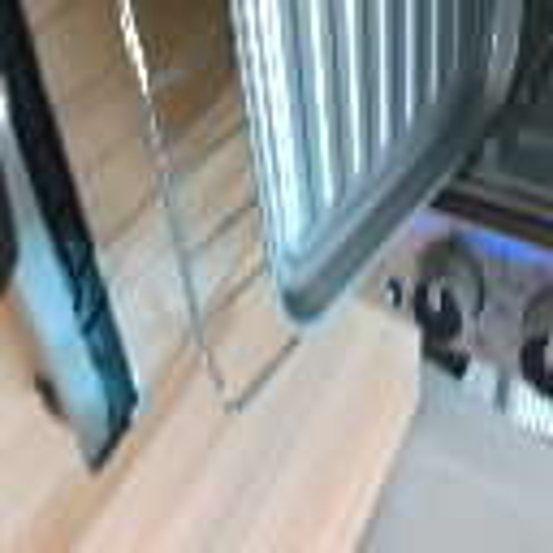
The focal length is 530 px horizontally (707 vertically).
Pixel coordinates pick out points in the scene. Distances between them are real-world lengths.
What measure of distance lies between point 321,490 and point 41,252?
386mm

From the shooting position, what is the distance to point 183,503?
1.091 ft

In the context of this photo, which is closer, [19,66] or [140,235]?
[19,66]

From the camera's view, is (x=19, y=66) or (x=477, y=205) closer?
(x=19, y=66)

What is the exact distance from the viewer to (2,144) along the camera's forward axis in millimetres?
159

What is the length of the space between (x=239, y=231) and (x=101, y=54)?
114 millimetres

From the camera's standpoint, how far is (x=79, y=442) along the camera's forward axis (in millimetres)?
202

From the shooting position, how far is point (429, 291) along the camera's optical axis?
276 mm

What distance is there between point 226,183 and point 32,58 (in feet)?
0.448

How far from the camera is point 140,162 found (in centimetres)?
25.0

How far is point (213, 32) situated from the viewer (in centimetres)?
27.0

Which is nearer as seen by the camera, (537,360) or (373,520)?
(537,360)

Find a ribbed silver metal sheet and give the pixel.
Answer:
(369, 131)

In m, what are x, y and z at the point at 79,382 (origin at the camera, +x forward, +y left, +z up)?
(0.197, 0.072, -0.030)

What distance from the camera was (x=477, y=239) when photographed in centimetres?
26.8

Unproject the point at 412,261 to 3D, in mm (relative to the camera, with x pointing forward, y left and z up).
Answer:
(298, -76, 6)

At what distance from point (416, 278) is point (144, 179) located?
151mm

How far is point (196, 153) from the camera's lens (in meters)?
0.273
